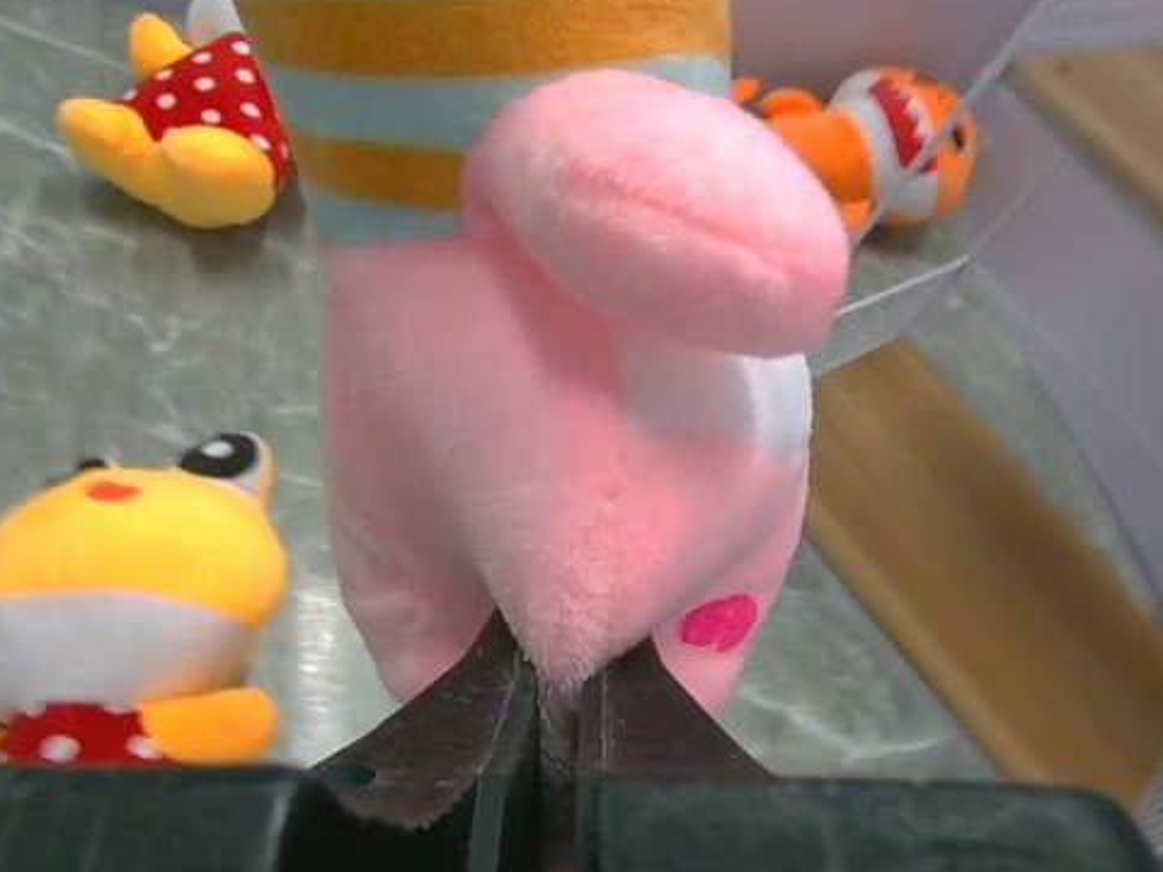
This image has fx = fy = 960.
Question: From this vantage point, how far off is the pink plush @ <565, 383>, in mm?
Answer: 108 millimetres.

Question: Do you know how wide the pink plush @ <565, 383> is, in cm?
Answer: 6.5 centimetres.

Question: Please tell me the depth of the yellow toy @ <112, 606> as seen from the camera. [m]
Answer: 0.289 metres.

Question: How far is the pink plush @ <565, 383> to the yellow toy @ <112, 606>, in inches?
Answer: 9.4 inches.

